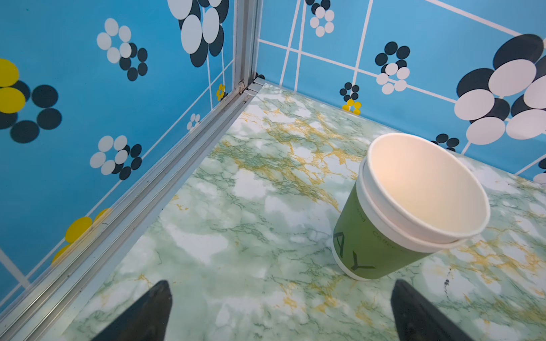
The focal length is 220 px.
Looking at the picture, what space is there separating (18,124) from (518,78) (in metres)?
0.622

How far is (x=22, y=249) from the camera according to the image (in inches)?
8.11

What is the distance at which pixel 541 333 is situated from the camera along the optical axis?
0.771 feet

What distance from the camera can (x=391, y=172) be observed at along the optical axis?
0.202 m

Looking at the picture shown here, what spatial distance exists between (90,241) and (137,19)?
0.224 meters

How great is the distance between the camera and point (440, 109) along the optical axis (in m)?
0.416

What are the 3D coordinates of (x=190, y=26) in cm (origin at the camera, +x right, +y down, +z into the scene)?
(-11.3, -18.5, 30.5)

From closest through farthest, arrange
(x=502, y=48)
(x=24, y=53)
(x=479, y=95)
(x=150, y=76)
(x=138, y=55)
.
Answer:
(x=24, y=53) → (x=138, y=55) → (x=150, y=76) → (x=502, y=48) → (x=479, y=95)

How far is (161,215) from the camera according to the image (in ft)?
0.822

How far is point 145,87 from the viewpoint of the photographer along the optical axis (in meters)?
0.273

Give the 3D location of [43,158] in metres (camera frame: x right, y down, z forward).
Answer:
(-0.198, -0.010, 0.197)

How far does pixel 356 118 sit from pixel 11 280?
0.492m

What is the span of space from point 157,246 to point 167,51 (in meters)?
0.222

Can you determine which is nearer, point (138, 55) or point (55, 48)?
point (55, 48)

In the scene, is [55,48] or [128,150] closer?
[55,48]

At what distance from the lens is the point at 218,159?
312 millimetres

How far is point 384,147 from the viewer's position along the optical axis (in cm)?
18.7
